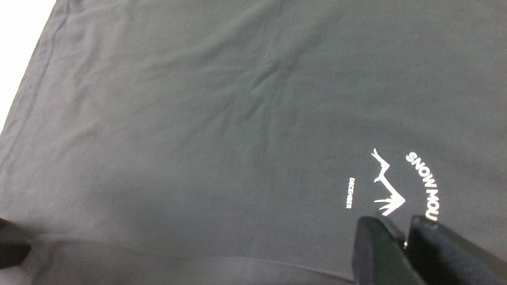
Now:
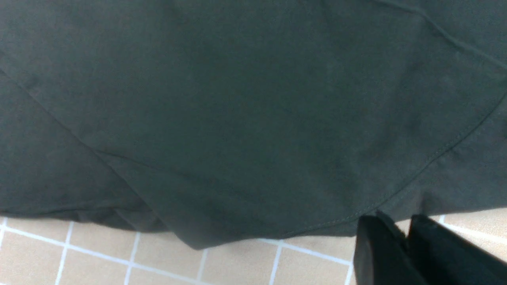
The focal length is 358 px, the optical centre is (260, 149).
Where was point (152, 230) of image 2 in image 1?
out of view
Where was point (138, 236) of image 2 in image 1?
out of view
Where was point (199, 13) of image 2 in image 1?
[261, 144]
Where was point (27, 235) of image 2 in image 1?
out of view
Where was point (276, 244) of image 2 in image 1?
out of view
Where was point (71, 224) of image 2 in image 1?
out of view
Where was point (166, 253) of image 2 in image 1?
out of view
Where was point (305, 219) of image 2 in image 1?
out of view
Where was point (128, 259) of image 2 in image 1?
out of view
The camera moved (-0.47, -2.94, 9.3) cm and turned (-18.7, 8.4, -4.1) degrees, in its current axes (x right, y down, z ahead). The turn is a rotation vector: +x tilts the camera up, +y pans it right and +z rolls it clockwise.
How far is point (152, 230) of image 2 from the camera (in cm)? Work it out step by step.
In image 1: out of view, so can't triangulate
Depth ≈ 24.5 cm
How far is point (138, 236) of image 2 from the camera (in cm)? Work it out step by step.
In image 1: out of view, so can't triangulate
Depth ≈ 24.8 cm
